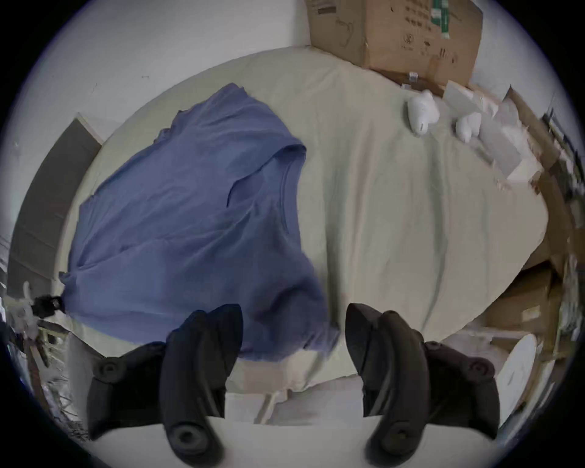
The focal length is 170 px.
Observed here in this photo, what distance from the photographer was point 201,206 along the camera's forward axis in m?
0.217

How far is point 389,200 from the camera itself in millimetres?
156

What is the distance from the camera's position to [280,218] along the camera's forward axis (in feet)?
0.640

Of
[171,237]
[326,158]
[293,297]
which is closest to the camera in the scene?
[293,297]

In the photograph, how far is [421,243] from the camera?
138mm

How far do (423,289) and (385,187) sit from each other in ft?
0.359

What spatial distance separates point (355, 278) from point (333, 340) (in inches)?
2.17

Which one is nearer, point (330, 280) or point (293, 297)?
point (330, 280)

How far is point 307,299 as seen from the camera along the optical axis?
6.12 inches

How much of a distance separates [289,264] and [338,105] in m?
0.254

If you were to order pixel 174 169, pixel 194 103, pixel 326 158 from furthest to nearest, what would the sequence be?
1. pixel 194 103
2. pixel 174 169
3. pixel 326 158

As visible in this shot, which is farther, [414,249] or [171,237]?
[171,237]

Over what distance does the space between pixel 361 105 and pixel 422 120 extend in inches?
4.15

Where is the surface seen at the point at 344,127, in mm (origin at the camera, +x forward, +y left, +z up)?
(201, -71, 146)

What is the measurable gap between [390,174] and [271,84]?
1.051 feet

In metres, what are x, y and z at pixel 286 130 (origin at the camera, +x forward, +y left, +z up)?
(0.204, 0.008, 0.138)

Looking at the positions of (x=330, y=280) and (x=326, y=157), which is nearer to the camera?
(x=330, y=280)

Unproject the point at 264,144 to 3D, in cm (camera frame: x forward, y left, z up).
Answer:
(23.3, 4.2, 13.4)

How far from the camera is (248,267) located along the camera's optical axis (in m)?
0.181

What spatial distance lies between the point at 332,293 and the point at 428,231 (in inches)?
4.63

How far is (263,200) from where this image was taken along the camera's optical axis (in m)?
0.205

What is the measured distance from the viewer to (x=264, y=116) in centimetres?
22.6

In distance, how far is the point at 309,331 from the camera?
0.468 ft
